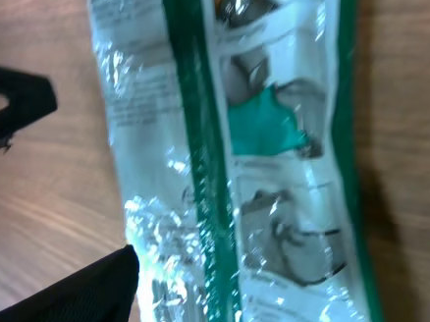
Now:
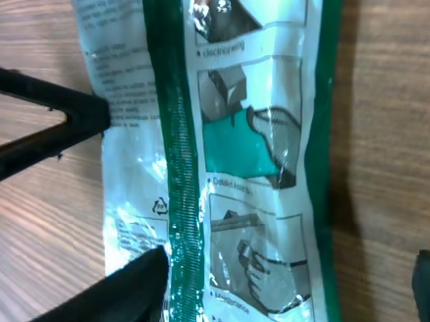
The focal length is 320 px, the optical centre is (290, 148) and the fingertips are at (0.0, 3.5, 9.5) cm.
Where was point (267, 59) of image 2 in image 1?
[288, 34]
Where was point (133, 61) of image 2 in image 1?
[150, 56]
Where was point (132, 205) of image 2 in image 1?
[160, 199]
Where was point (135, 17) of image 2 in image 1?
[154, 11]
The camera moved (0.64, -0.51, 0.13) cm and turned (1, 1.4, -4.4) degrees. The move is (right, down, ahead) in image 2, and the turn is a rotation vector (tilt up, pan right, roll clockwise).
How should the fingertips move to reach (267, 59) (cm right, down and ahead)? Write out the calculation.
In image 1: (288, 34)
Lens distortion: small
With the camera's turn undone = (288, 34) rotated by (-1, -1.4, 4.4) degrees = (289, 40)
Disparity in x = 289 - 267 = 22 px
Pixels from centre = 289 - 290 = -1 px
Depth = (focal length × move right - pixels from centre × move ahead) / disparity = (320 × 0.64 - (-1) × 0.13) / 22 = (204.8 - (-0.13)) / 22 = 204.93 / 22 = 9.3 cm
Right of the camera = (x - centre x) × depth / focal length = (267 - 290) × 9.3 / 320 = -0.7 cm
Down from the camera = (y - centre y) × depth / focal length = (59 - 148) × 9.3 / 320 = -2.6 cm
From the fingertips = (right, down, depth) - fingertips = (-0.7, -2.6, 9.3) - (0.0, 3.5, 9.5) = (-0.7, -6.1, -0.2) cm
Would the fingertips close on that exact spot? no
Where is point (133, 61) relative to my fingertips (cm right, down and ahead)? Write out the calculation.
In image 1: (150, 56)
Lens distortion: small
With the camera's turn undone = (150, 56) rotated by (-1, -1.4, 4.4) degrees = (149, 50)
Disparity in x = 149 - 133 = 16 px
Pixels from centre = 149 - 290 = -141 px
Depth = (focal length × move right - pixels from centre × move ahead) / disparity = (320 × 0.64 - (-141) × 0.13) / 16 = (204.8 - (-18.33)) / 16 = 223.13 / 16 = 13.9 cm
Right of the camera = (x - centre x) × depth / focal length = (133 - 290) × 13.9 / 320 = -6.8 cm
Down from the camera = (y - centre y) × depth / focal length = (61 - 148) × 13.9 / 320 = -3.8 cm
From the fingertips = (right, down, depth) - fingertips = (-6.8, -3.8, 13.9) - (0.0, 3.5, 9.5) = (-6.8, -7.3, 4.4) cm
Would the fingertips close on that exact spot? no
